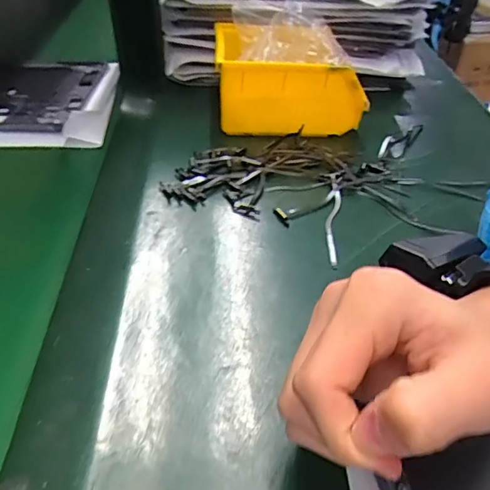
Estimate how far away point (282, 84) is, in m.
0.446
